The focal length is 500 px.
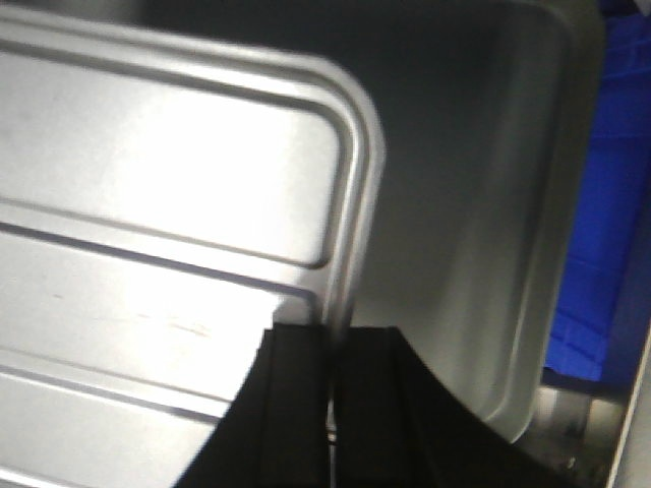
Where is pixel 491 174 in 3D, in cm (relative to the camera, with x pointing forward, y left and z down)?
(28.0, -9.2, -3.0)

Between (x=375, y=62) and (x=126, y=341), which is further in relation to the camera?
(x=375, y=62)

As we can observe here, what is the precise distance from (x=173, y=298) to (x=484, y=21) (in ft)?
0.771

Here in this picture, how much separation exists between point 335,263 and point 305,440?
0.049 meters

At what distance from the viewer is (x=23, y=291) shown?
13.1 centimetres

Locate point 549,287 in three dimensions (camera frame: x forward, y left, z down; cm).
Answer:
(27.0, -12.0, 3.2)

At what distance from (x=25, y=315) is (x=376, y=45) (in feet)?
0.729

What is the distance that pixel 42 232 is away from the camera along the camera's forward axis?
0.126 meters

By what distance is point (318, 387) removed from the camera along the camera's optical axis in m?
0.091

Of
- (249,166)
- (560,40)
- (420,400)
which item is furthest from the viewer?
(560,40)

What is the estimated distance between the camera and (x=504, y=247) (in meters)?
0.275

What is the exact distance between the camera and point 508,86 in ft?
0.909

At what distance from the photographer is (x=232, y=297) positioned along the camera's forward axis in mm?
123

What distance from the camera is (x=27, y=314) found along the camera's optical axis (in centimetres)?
13.3

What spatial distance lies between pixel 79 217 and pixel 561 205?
0.230 metres

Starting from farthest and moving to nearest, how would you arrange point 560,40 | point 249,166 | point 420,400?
point 560,40 > point 249,166 > point 420,400

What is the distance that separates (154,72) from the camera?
4.60 inches

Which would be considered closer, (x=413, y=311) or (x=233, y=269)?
(x=233, y=269)

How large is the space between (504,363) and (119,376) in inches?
8.69

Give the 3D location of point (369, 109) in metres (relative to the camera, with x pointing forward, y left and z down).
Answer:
(0.113, -0.010, -0.027)

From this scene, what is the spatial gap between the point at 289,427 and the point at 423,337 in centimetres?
21.5

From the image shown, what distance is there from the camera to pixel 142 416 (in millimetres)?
134

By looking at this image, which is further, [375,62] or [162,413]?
[375,62]
